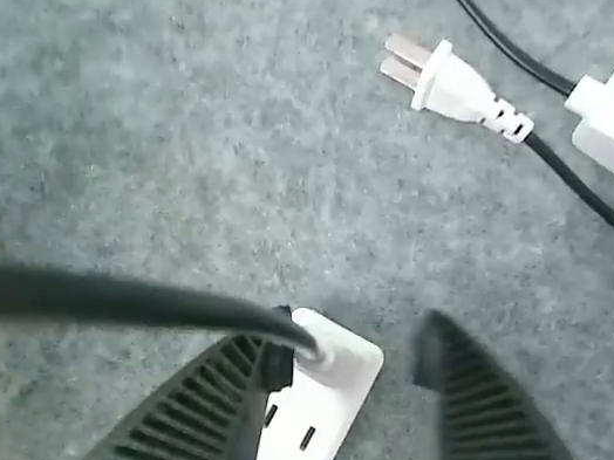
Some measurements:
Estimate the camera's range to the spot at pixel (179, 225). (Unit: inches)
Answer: Estimated at 7.1 inches.
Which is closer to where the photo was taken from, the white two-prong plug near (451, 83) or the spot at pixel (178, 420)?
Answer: The spot at pixel (178, 420) is nearer.
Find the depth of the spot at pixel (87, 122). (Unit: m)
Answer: Estimated at 0.194 meters.
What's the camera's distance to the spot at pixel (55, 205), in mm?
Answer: 189 millimeters, roughly.
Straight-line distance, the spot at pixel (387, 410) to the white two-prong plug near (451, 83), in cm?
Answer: The distance is about 10.2 centimeters.
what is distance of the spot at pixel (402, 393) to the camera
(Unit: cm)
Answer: Estimated at 16.1 centimeters.
